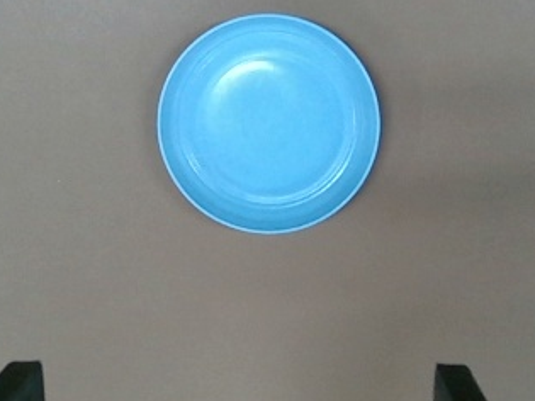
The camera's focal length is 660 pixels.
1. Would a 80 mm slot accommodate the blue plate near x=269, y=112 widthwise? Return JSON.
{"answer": false}
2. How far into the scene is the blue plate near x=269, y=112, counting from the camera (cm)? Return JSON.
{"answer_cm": 60.9}
